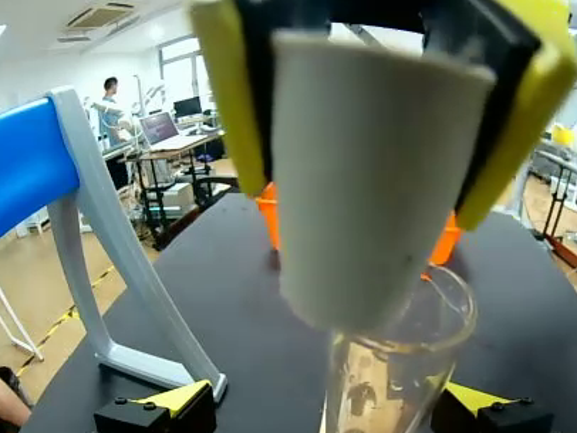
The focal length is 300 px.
1. What's the straight distance from the point at (x=185, y=374) over to the point at (x=98, y=220) in metres?
Best guess: 0.164 m.
2. Distance of the point at (x=199, y=357) relative to the point at (x=506, y=216) in metres?
Straight line: 0.666 m.
3. Where along the depth axis is the point at (x=185, y=374), counting from the camera in metres?
Somewhere near 0.244 m.
4. How far is the point at (x=192, y=129) from the point at (x=67, y=210) in metres?
Roughly 2.359 m.
5. Give me the depth of the point at (x=192, y=129). [metres]
2.352 m, roughly.
6. Work out how much farther the point at (x=506, y=216) lies from the camera than the point at (x=199, y=357) does. [metres]
My estimate is 0.331 m.
7. Could you estimate how far the point at (x=245, y=351) is from the camera in metres?
Depth: 0.283 m.
